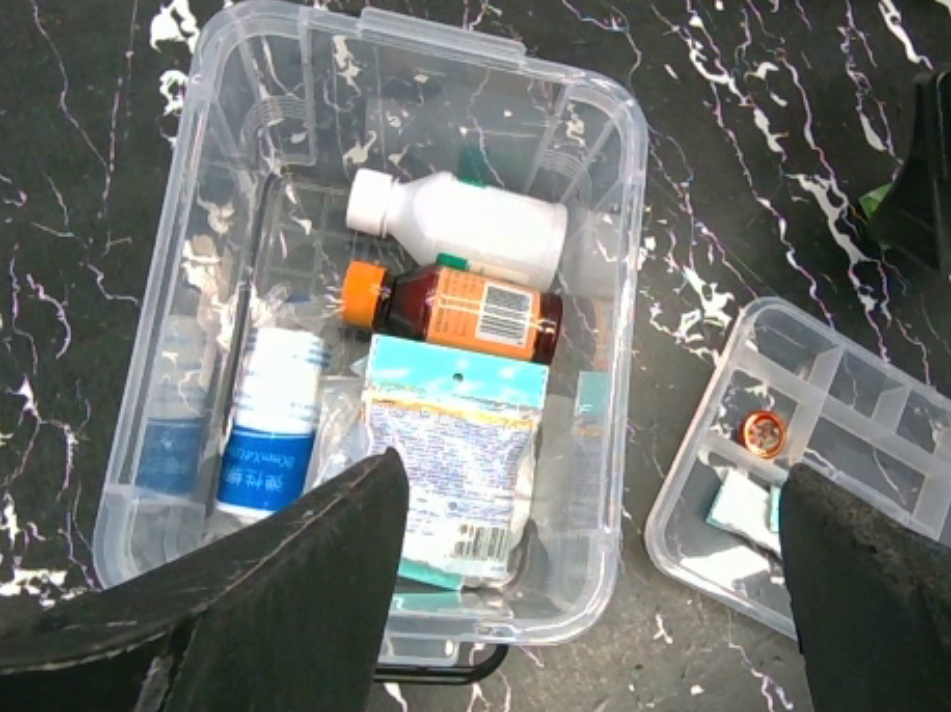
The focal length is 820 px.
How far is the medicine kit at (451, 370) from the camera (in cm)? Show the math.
True size ≈ 16.6 cm
Opposite edges: (144, 306), (626, 407)
Size in the image = √((626 - 144)² + (407 - 306)²) = 492 px
Distance = focal length · true size / size in the image = 820 · 16.6 / 492 = 27.7 cm
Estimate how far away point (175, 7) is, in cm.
39.9
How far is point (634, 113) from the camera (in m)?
0.319
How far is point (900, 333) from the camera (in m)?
0.480
